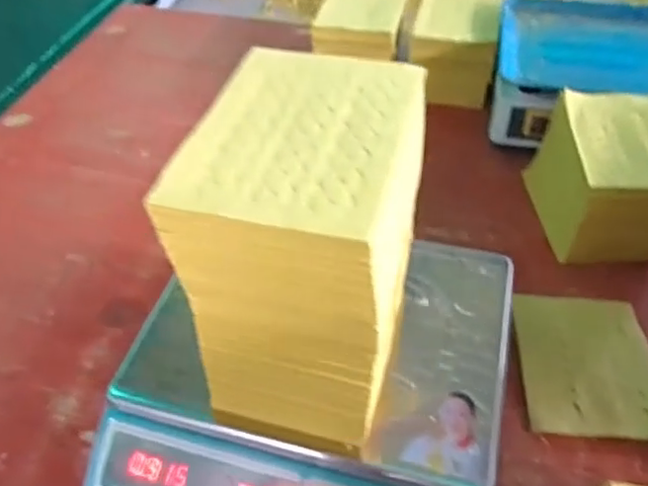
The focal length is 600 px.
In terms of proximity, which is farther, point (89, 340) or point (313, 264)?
point (89, 340)

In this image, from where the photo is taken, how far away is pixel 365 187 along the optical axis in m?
0.309

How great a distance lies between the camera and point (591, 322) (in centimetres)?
61.8

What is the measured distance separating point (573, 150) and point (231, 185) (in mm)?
458

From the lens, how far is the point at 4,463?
20.93 inches

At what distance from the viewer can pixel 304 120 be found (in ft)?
1.159

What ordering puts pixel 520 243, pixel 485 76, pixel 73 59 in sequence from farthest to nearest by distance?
pixel 73 59 > pixel 485 76 > pixel 520 243

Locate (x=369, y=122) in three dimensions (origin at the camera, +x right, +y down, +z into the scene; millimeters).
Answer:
(26, -69, 347)

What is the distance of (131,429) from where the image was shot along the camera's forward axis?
0.471 metres

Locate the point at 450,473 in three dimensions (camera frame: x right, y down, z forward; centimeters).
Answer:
(8.7, 15.8, 41.5)

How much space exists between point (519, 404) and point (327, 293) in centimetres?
32.0

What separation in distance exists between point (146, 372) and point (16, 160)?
49.3cm

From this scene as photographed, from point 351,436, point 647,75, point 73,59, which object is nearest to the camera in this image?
point 351,436

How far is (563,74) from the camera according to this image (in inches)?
30.99

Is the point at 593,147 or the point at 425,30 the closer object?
the point at 593,147

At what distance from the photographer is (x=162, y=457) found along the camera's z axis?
46.4 centimetres

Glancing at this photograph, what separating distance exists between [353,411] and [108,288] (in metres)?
0.373

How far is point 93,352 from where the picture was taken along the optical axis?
0.615 meters

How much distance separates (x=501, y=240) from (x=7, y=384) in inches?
21.63

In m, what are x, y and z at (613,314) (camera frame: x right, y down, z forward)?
(0.297, 0.073, 0.628)

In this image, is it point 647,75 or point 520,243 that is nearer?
point 520,243

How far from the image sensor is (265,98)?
1.206 ft

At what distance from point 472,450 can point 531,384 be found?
0.548 ft
